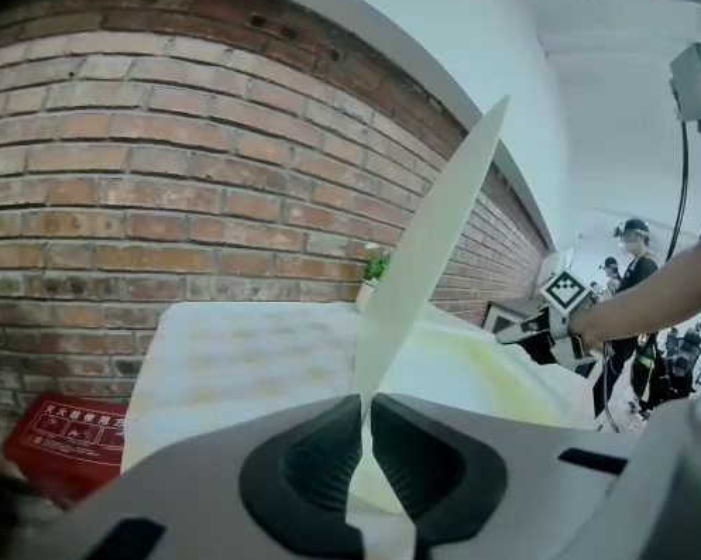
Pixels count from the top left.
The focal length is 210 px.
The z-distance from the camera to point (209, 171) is 0.345 m.
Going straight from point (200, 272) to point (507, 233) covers 1.518 m.
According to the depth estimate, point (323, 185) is 0.478 m from the camera.
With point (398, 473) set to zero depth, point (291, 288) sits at 0.427 m.
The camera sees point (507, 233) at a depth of 1.148 m.
